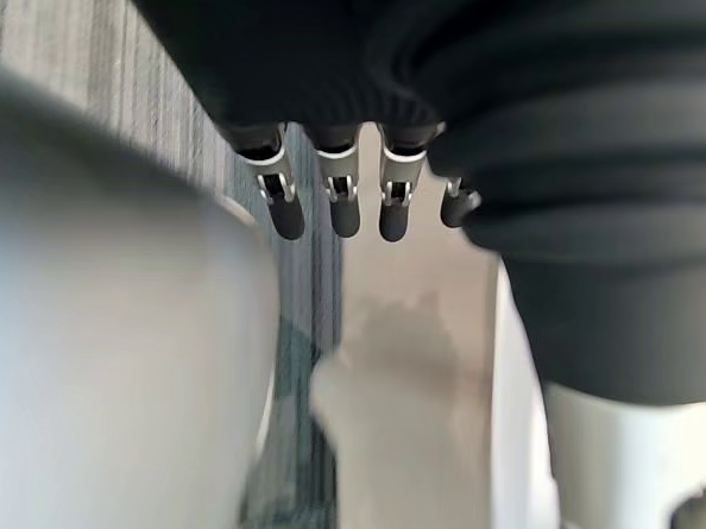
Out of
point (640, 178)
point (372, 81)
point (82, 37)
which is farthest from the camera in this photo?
point (82, 37)

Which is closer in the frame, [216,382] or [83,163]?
[83,163]

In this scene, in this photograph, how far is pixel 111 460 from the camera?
0.334 feet

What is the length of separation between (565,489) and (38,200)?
14.5 cm

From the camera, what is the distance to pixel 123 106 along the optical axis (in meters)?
0.567

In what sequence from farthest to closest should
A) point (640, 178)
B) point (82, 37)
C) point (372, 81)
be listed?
1. point (82, 37)
2. point (372, 81)
3. point (640, 178)

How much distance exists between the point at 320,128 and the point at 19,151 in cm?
8.1

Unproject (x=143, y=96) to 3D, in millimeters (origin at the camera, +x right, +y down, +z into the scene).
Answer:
(-327, -260, 583)

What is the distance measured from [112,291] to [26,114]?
2.40 inches

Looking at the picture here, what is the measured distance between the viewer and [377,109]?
0.081 meters

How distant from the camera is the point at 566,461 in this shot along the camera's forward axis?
71 mm

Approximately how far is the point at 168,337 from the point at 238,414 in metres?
0.055

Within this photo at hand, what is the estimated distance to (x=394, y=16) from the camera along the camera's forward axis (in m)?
0.055

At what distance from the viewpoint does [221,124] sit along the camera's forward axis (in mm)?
93

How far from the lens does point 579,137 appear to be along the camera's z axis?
0.048 meters

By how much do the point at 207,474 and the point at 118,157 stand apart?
4.85 inches

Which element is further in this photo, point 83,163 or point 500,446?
point 500,446

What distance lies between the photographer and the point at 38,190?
0.098m

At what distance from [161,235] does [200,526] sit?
0.115 metres

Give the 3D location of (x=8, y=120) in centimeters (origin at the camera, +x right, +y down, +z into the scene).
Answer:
(-9.7, -4.0, 10.4)

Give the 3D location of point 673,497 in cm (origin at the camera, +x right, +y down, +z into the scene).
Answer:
(5.7, 4.2, 6.1)

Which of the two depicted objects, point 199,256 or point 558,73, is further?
point 199,256

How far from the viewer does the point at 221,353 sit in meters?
0.144
